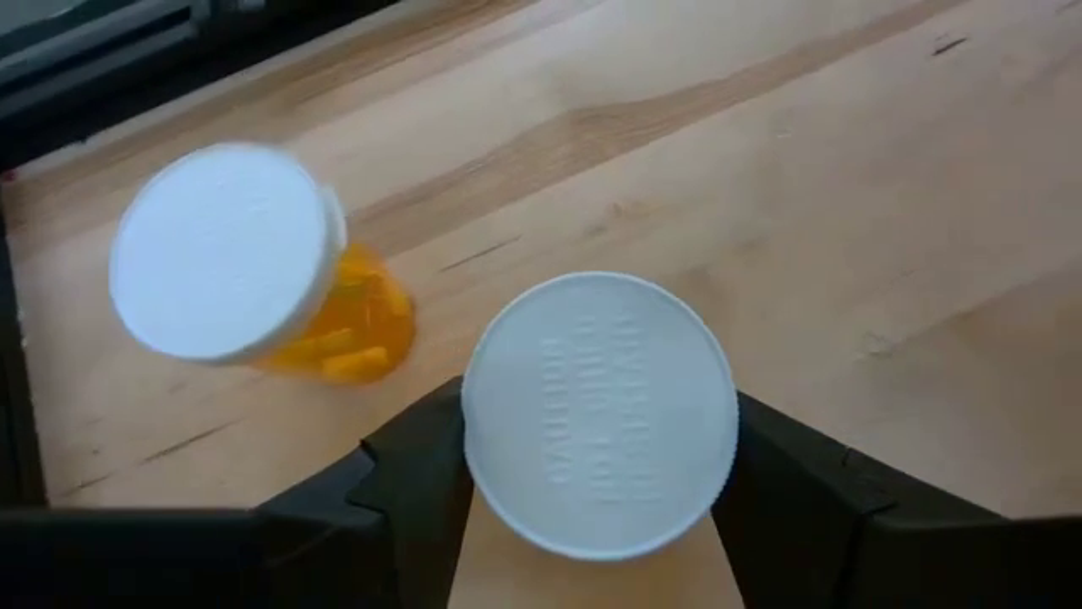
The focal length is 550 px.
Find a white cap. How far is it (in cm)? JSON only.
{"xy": [599, 391], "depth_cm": 9.0}
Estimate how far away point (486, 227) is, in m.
0.175
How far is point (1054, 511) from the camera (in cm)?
14.1
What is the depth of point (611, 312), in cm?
9.2
